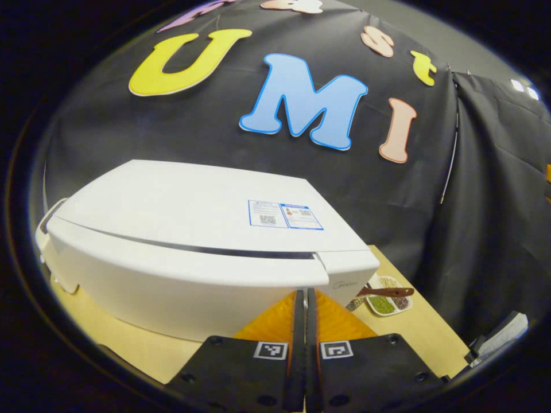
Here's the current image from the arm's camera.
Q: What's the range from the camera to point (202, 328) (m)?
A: ~0.164 meters
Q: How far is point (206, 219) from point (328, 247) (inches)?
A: ~5.2 inches
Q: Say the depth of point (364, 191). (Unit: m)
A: ~0.605 meters
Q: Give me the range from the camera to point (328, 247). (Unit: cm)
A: ~18.1 centimeters
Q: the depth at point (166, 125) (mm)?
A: ~395 millimeters
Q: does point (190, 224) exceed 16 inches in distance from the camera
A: No
